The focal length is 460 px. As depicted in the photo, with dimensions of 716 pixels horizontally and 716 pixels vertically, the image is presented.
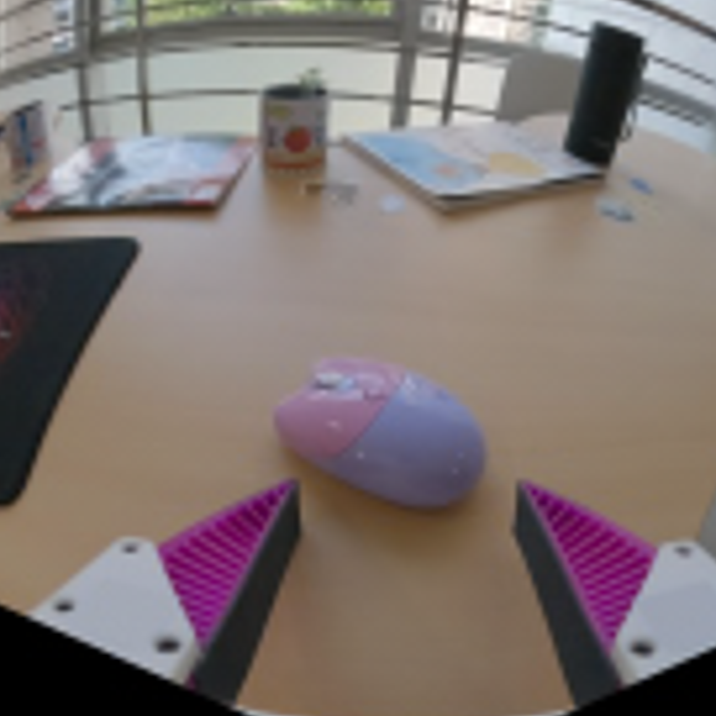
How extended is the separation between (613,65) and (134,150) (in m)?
0.64

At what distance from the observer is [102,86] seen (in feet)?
5.39

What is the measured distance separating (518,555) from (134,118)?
2225 millimetres

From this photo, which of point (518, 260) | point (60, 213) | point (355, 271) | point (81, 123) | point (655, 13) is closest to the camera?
point (355, 271)

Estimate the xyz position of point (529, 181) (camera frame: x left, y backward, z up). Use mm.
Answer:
(-183, -448, 190)

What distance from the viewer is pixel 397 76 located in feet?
5.00

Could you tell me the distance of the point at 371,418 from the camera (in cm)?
20.1

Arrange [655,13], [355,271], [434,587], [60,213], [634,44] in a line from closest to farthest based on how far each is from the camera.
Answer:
[434,587] → [355,271] → [60,213] → [634,44] → [655,13]

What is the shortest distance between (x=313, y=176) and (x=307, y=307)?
8.23 inches

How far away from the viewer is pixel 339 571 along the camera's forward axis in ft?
0.60

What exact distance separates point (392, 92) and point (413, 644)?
182.8 cm

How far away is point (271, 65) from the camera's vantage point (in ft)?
5.06

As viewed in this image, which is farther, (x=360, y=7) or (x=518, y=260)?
(x=360, y=7)

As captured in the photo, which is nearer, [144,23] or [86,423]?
[86,423]

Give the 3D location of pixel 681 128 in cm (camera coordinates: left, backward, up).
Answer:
(-149.5, -155.2, 105.3)

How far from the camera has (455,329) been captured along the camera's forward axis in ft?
0.97

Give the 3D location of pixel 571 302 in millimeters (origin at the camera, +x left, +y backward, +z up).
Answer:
(-161, -322, 40)

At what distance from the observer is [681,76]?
1325 mm

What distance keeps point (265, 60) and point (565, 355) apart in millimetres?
1788

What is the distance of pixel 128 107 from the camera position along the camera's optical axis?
1.69 meters

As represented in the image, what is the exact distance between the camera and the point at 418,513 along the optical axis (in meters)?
0.20

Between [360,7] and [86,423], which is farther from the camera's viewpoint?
[360,7]

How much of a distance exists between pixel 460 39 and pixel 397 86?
0.32 metres
